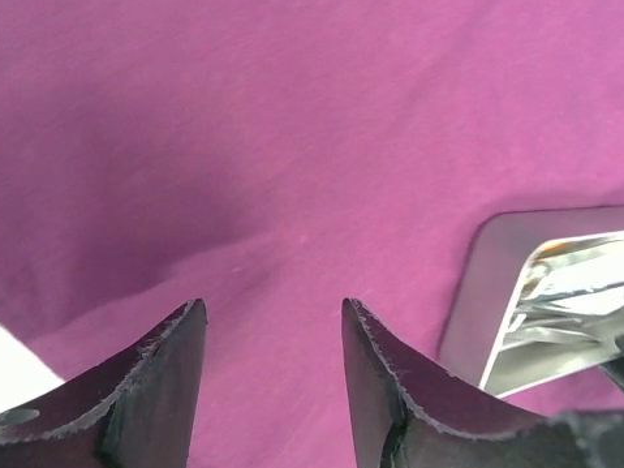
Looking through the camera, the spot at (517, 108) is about 21.4 centimetres away.
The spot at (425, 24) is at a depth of 17.2 centimetres.
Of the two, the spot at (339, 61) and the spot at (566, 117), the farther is the spot at (566, 117).
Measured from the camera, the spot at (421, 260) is 22.4 centimetres away.
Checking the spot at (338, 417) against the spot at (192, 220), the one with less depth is the spot at (192, 220).
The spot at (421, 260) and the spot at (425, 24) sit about 9.9 centimetres from each other.
